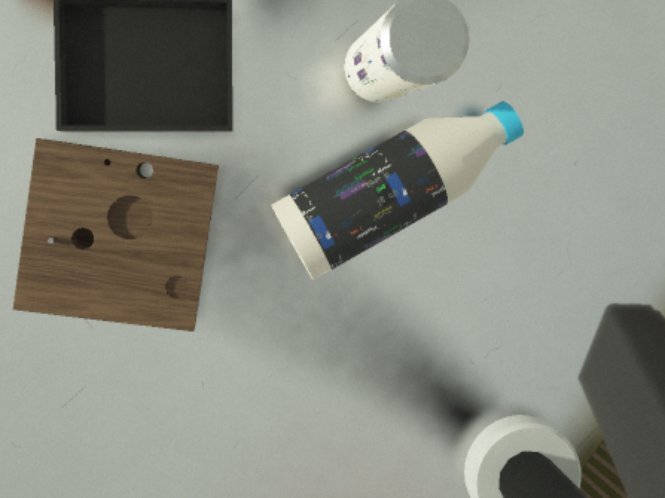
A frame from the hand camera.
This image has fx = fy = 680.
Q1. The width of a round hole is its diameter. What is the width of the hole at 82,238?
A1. 0.6 inches

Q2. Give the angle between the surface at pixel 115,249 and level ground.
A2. 0 deg

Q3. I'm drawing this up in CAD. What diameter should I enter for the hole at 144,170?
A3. 0.5 inches

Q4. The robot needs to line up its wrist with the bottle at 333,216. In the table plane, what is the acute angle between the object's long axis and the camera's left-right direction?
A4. 29 deg

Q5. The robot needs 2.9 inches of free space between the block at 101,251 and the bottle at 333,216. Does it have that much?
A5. No

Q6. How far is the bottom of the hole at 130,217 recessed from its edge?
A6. 0.3 inches

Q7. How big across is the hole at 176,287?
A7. 0.7 inches

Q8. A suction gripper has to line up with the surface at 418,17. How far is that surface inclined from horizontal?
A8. 0 deg

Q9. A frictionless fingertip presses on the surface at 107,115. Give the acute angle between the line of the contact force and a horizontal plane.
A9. 90 deg

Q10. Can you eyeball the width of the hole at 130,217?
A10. 1.3 inches

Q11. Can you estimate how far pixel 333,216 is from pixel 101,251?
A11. 6.7 inches

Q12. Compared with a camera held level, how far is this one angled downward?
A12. 79 deg

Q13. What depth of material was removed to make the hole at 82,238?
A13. 0.6 inches

